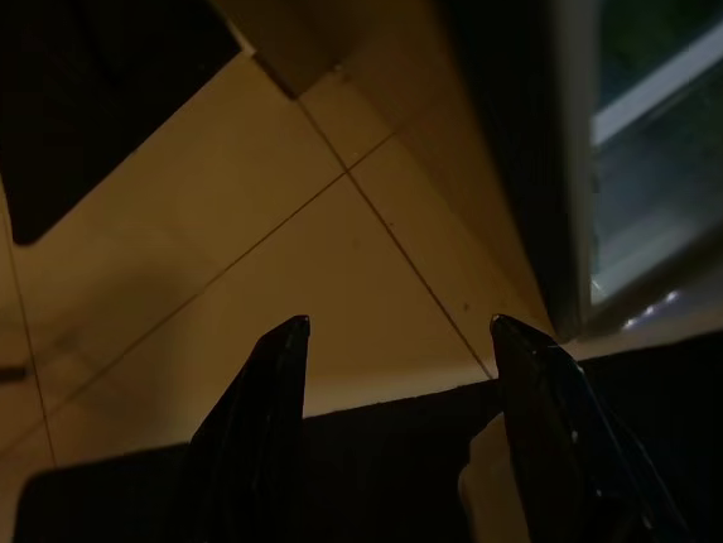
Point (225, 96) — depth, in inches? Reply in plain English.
Estimated at 33.5 in.

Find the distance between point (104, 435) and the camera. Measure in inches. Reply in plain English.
Point (104, 435) sits about 31.1 in away.

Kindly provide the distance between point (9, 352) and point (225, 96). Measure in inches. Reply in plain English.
Roughly 23.6 in.

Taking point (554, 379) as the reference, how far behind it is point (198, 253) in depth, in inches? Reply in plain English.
My estimate is 28.4 in.

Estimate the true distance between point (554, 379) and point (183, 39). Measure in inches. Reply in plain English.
Close to 40.6 in.

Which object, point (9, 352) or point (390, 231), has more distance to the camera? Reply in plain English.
The more distant is point (9, 352).

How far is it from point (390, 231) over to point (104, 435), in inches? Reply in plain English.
Roughly 21.3 in in a straight line.

